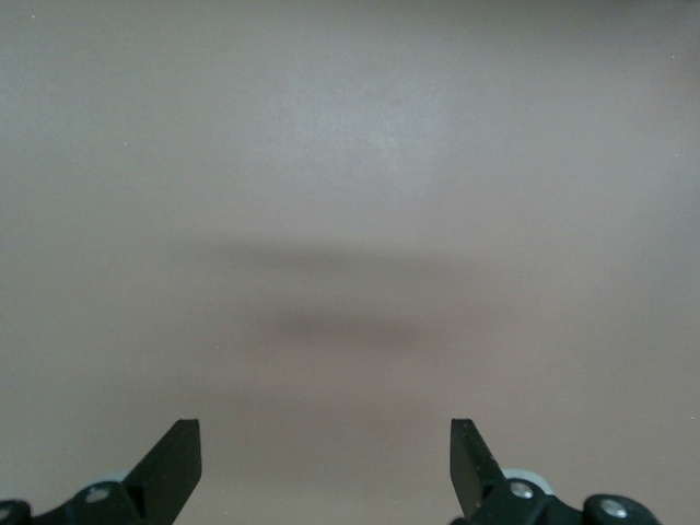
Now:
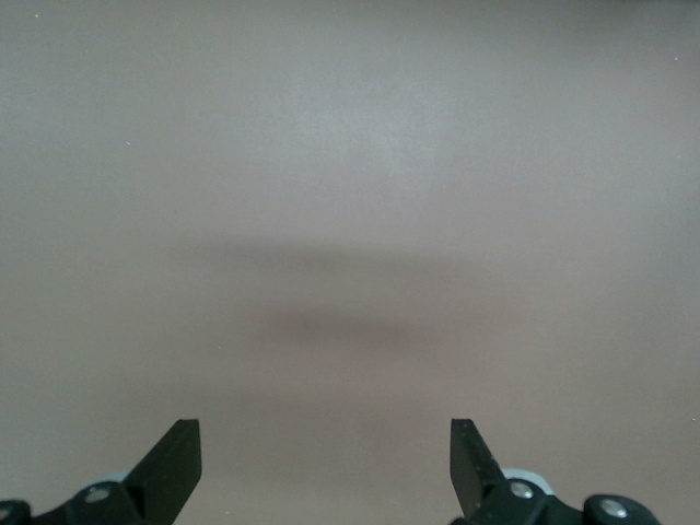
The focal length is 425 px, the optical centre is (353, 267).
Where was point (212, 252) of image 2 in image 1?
[210, 252]
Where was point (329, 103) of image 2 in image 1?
[326, 103]
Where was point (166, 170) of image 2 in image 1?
[164, 170]
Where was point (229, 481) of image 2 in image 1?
[228, 482]
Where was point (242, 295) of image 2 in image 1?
[240, 295]
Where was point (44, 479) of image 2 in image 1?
[44, 480]
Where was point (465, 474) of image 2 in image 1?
on the gripper
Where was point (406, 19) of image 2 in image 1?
[402, 18]
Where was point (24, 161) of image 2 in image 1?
[23, 162]
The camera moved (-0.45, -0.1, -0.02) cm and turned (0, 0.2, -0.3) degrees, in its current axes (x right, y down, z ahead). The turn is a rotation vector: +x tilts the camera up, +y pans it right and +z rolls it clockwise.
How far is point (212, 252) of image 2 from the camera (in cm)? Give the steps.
Same point in image 1: (210, 252)
Lens distortion: small
Corrected for the turn = (210, 252) rotated by (0, -0.2, 0.3) degrees = (208, 251)
Shift in x = 208 − 212 = -4 px, too small to triangulate
Depth ≈ 55.2 cm
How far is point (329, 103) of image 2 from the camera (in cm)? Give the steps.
Same point in image 1: (326, 103)
Lens distortion: small
Corrected for the turn = (326, 103) rotated by (0, -0.2, 0.3) degrees = (325, 103)
Shift in x = 325 − 329 = -4 px, too small to triangulate
Depth ≈ 51.5 cm
